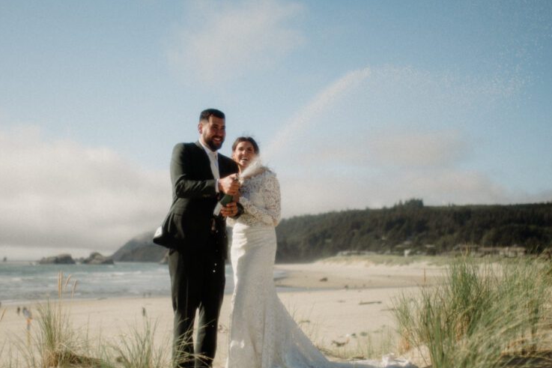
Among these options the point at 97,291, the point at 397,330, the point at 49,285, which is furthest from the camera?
the point at 49,285

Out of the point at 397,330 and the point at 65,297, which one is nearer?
the point at 397,330

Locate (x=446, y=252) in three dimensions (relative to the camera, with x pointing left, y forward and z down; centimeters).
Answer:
(-1993, 5361, 803)

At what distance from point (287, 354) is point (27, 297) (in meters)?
19.9

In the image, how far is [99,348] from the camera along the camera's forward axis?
4255 millimetres

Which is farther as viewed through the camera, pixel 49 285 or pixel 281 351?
pixel 49 285

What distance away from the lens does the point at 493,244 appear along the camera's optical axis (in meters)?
46.3

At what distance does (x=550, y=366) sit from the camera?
3.89 meters

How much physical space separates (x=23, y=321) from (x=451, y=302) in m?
11.6

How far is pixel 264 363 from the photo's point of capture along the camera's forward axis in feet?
13.6

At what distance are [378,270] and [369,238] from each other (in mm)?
33693

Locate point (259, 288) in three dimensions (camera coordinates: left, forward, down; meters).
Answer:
(0.17, 4.27, 1.01)

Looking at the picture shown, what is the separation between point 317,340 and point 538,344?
3.61 m

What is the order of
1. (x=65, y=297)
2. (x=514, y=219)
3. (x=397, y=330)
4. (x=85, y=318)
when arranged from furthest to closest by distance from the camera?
(x=514, y=219) > (x=65, y=297) > (x=85, y=318) > (x=397, y=330)

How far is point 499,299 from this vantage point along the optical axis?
4.00 m

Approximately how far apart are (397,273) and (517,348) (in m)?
34.2

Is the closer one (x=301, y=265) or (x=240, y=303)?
(x=240, y=303)

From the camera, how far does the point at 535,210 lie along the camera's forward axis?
5691 cm

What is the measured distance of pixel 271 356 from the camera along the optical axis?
416 cm

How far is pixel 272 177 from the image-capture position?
14.5 feet

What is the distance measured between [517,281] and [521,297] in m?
0.52

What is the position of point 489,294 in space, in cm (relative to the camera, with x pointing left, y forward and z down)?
(-192, 414, 99)

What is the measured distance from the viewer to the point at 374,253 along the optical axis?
6514cm
